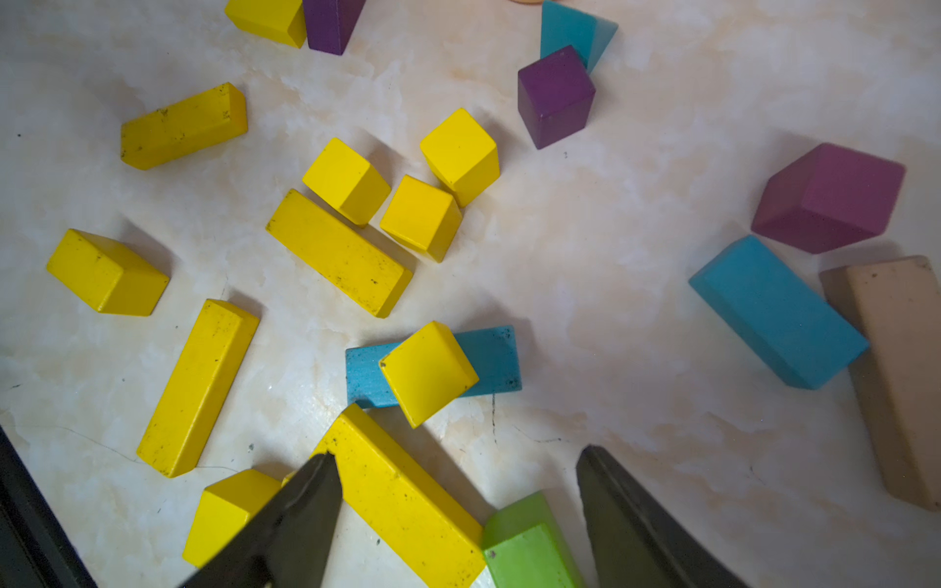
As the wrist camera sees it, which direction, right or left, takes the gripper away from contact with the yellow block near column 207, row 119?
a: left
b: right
b
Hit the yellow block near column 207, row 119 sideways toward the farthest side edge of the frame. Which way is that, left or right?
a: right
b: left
a
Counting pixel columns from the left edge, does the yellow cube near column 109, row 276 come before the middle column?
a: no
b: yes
b
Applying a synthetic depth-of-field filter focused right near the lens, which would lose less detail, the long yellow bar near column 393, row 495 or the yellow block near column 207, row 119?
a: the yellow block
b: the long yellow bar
b
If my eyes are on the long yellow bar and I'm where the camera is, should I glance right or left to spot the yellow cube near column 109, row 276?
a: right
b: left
b
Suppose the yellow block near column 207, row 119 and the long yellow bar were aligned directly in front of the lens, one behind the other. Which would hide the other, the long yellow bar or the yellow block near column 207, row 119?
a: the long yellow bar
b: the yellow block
a
